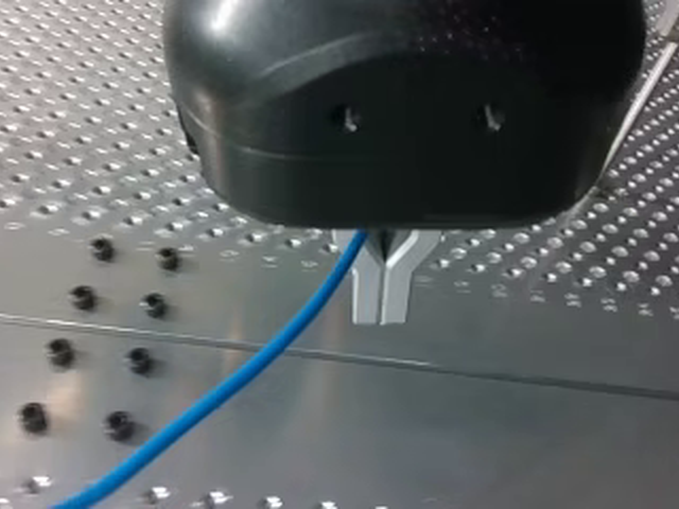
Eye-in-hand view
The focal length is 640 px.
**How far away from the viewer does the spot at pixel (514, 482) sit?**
Roughly 254 mm from the viewpoint.

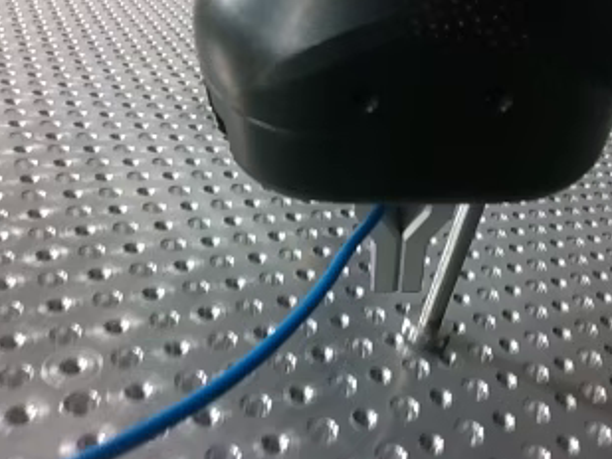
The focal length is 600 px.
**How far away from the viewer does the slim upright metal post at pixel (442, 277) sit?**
Roughly 196 mm from the viewpoint.

